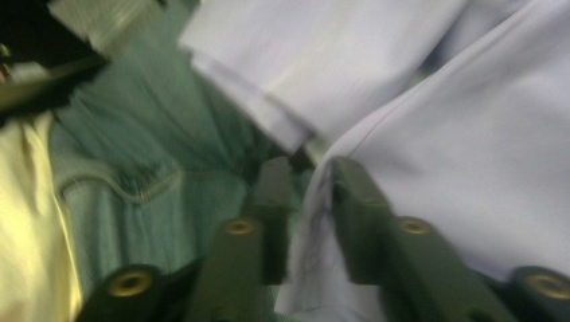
### What depth would a depth sensor at the camera report for the point at (514, 222) in mm? Answer in a sentence.
The camera is 88 mm from the point at (514, 222).

### Depth comparison between the point at (563, 133) and the point at (97, 184): which is farther? Answer in a sentence.
I think the point at (97, 184).

### Is the point at (534, 283) set back farther from the camera than the point at (410, 128)? Return a boolean.
false

### How far are the point at (534, 283) and the point at (121, 235) from each other in mm? Tell me briefly.
Looks like 210 mm.

